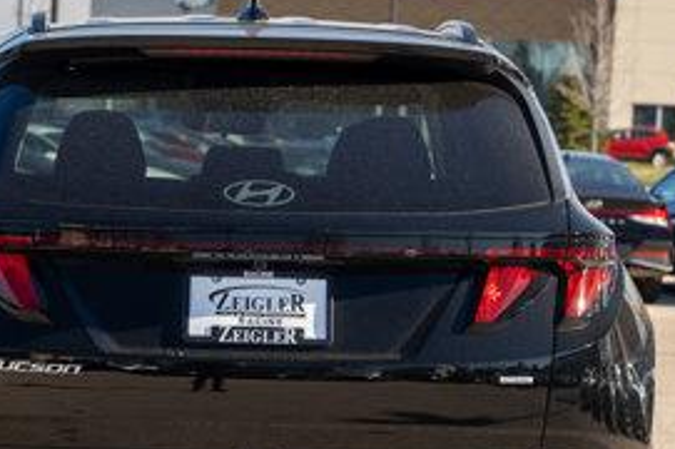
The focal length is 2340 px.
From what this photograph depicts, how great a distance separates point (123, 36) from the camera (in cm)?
571

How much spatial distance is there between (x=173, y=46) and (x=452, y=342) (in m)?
1.01

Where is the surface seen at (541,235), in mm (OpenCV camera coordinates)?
(474, 27, 5491)

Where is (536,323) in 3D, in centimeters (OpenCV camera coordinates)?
(46, 23, 548)

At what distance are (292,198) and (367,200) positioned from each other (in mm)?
176

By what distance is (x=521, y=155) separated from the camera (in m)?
5.67

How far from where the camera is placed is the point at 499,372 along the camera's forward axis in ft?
17.7

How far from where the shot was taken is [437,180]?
18.3 feet

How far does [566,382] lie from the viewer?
547 cm

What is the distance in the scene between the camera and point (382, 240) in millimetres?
5377

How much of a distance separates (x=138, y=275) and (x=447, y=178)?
0.78 meters

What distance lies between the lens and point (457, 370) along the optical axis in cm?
538

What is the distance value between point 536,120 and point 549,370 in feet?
2.17

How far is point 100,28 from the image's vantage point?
5867 millimetres

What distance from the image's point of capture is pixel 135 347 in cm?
533

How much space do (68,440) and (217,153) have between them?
31.0 inches

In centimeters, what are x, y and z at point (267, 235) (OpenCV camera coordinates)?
(-16, 3, 537)

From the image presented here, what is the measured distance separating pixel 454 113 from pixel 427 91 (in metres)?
0.10
